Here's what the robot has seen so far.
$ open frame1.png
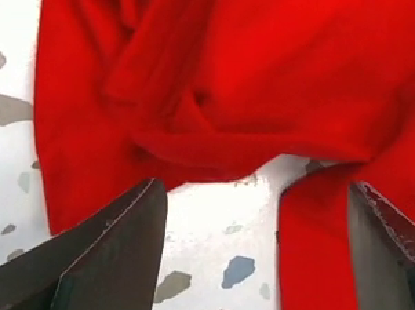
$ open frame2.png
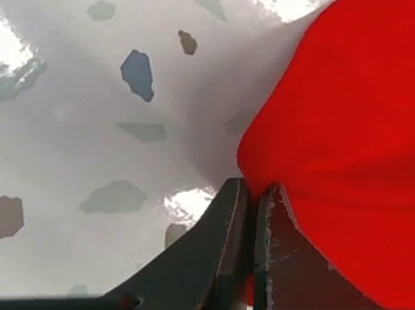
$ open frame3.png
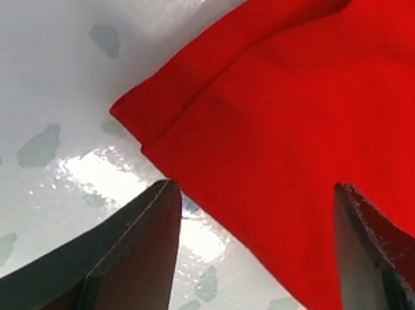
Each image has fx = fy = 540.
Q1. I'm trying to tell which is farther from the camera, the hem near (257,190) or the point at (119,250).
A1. The hem near (257,190).

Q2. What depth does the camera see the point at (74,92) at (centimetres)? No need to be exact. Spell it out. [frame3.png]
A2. Eighteen centimetres.

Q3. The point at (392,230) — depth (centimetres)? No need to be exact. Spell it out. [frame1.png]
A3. Ten centimetres.

